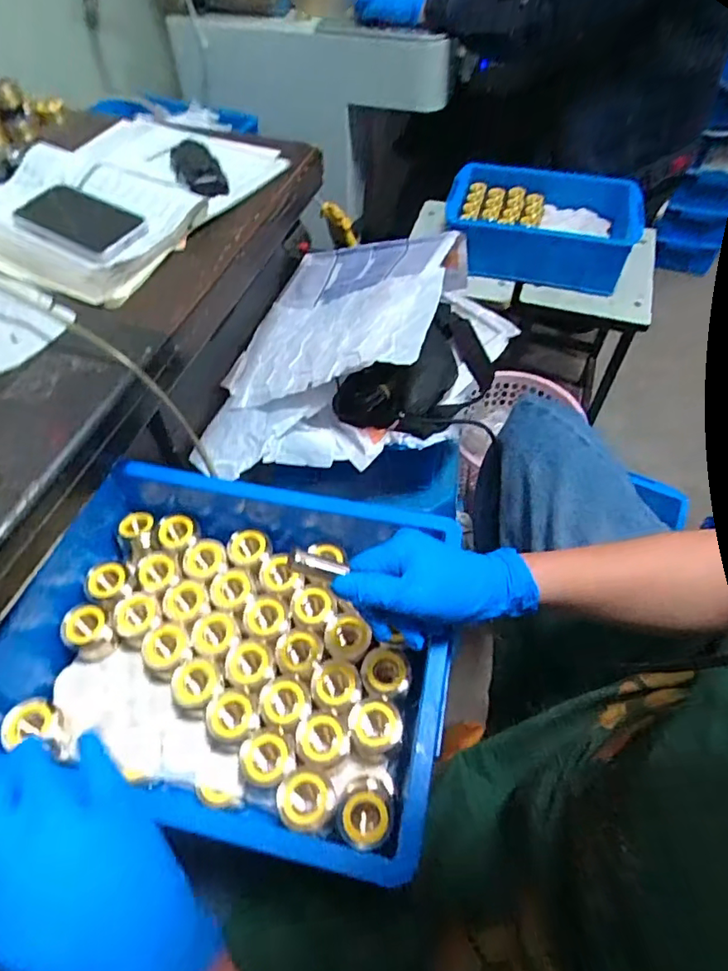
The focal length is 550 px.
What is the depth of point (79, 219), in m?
0.59
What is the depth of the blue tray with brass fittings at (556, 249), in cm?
107.7
